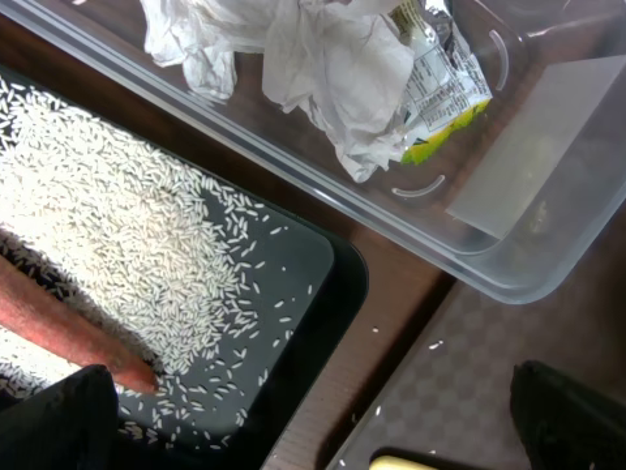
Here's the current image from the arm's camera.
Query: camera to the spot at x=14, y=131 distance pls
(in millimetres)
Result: 205
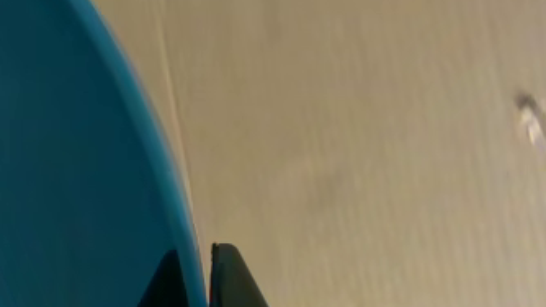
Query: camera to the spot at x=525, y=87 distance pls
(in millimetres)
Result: 281
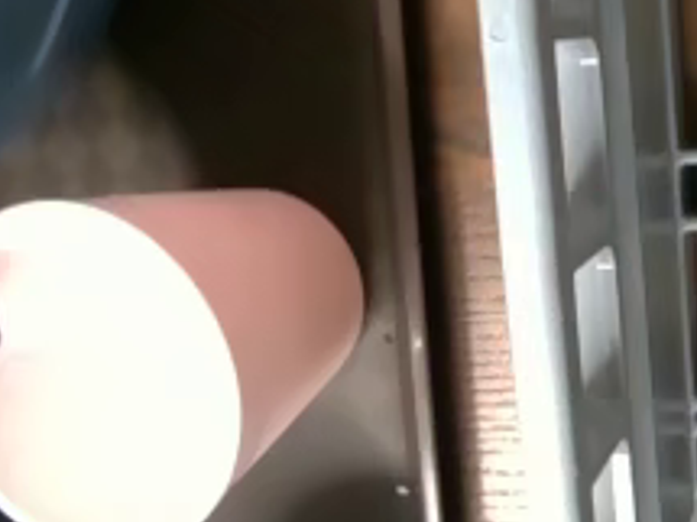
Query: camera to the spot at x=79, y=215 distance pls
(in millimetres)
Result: 223
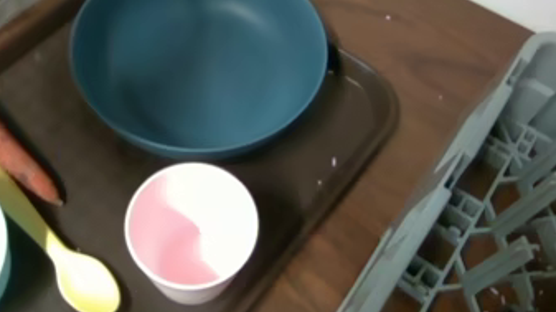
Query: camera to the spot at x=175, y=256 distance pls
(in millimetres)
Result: 362
